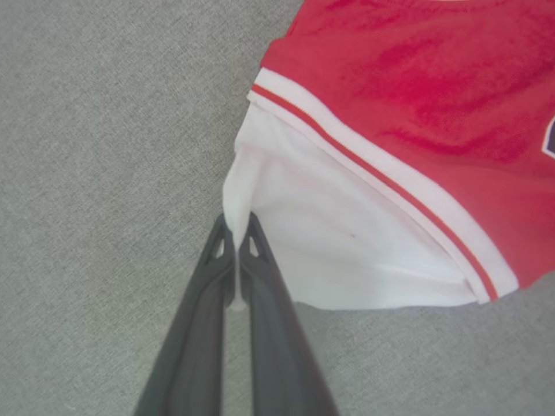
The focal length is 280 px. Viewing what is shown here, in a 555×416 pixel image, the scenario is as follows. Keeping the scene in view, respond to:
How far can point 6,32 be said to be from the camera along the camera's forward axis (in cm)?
16.5

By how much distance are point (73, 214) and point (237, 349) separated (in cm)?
12.6

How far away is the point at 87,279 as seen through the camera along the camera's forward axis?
0.528 feet

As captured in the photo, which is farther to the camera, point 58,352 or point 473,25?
point 58,352

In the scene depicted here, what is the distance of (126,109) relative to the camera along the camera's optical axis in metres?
0.155

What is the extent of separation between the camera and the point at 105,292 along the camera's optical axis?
161 mm

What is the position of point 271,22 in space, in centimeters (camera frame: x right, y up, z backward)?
(-0.3, 10.1, -14.8)

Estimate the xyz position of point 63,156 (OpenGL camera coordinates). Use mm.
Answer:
(-131, 32, -159)

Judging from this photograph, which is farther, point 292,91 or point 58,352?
point 58,352

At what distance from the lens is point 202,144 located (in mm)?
153

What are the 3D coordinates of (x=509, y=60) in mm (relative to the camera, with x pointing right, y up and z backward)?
(117, 75, -145)

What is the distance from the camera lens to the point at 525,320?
159 millimetres

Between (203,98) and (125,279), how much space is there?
0.376 feet

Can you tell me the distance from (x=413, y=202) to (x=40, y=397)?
0.260 metres

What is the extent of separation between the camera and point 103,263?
0.160 meters

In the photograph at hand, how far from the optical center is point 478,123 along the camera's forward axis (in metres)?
0.145

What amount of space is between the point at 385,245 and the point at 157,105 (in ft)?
0.475

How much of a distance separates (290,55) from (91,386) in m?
0.230

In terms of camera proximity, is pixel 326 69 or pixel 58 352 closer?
pixel 326 69

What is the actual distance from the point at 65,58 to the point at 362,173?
0.627ft

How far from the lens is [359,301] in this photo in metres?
0.154
